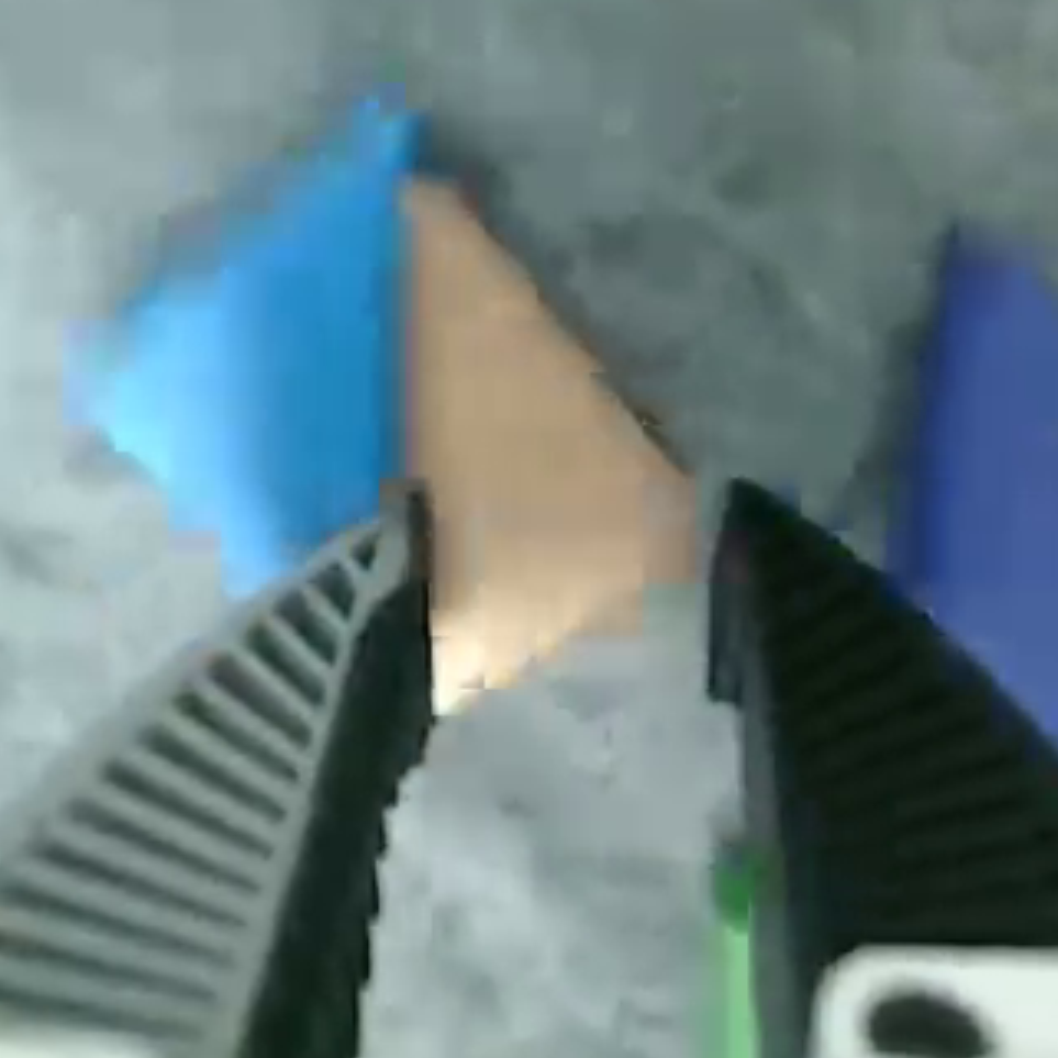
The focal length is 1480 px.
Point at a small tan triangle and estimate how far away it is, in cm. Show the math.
Position in the image: (565, 512)
Edges: (413, 448), (633, 424)
Size in pixels = √((633 - 413)² + (448 - 424)²) = 221 px
Actual size ≈ 1.7 cm
Distance from the camera = focal length · actual size / size in pixels = 1480 · 1.7 / 221 = 11.4 cm
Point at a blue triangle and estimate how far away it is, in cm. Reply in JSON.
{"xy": [1056, 538], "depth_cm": 12.1}
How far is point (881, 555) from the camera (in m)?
0.13
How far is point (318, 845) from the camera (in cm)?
8.9
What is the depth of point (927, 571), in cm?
12.1
